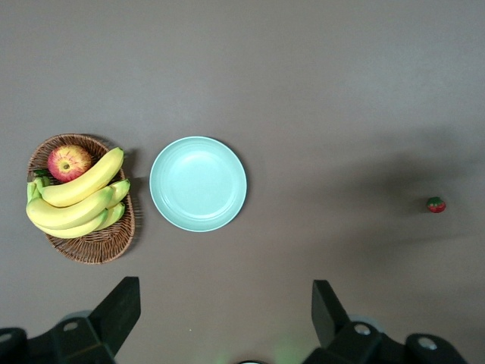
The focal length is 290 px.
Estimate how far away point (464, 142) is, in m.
0.592
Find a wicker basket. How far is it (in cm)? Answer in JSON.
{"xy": [91, 250], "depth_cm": 64.1}
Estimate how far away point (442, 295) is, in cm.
65.8
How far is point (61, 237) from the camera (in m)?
0.580
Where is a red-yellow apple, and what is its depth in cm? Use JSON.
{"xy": [70, 162], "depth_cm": 54.8}
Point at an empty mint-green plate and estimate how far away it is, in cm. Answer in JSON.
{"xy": [198, 183], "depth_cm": 61.8}
